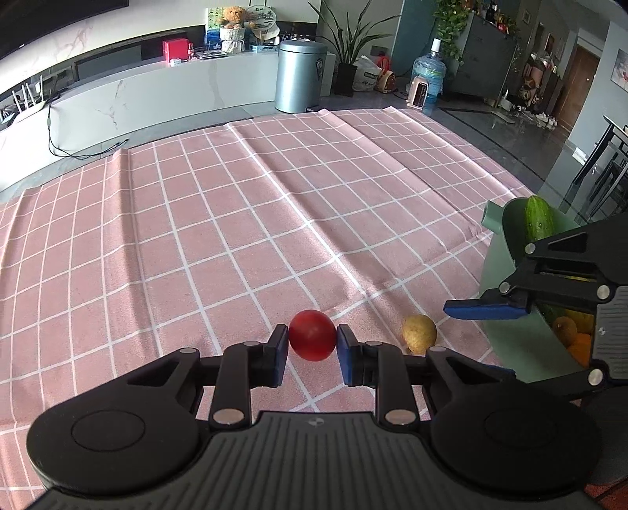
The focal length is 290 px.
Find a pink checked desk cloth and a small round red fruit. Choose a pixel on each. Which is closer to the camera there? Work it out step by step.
Pink checked desk cloth: pixel (236, 219), depth ≈ 26.8 cm
Small round red fruit: pixel (312, 335), depth ≈ 15.1 cm
Comparison: 15.1 < 26.8
Closer: small round red fruit
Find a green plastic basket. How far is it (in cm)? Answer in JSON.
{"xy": [495, 274], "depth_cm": 18.1}
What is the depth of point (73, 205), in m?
0.256
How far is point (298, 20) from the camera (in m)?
1.406
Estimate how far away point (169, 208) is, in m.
0.267
